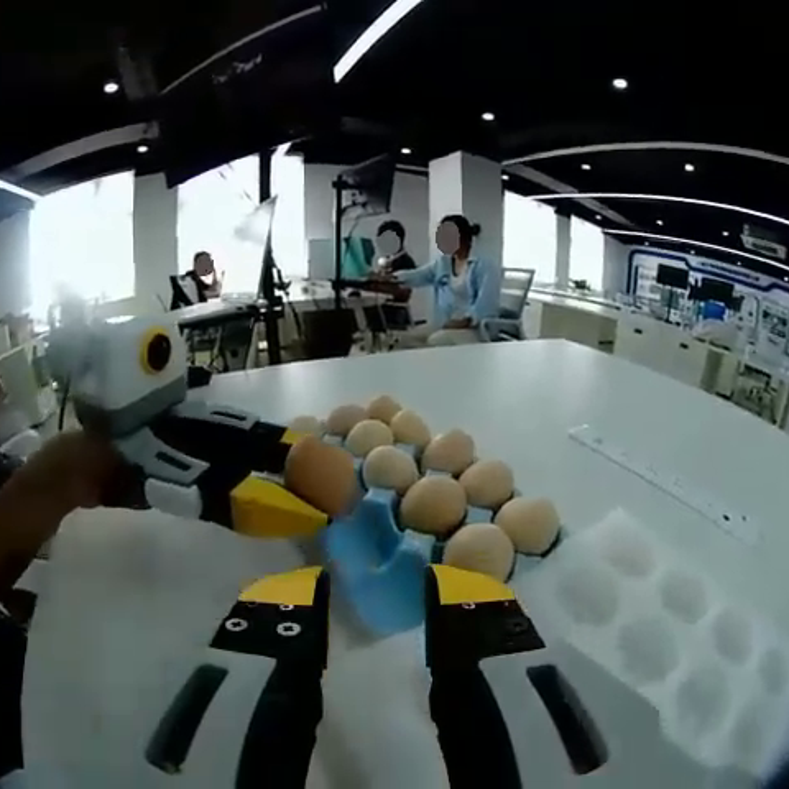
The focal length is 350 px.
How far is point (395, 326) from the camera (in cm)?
265.4
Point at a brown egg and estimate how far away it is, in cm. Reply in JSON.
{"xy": [321, 469], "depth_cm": 17.6}
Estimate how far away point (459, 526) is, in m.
0.206
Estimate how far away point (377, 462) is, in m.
0.247
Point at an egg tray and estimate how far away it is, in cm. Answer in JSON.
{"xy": [378, 559], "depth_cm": 19.5}
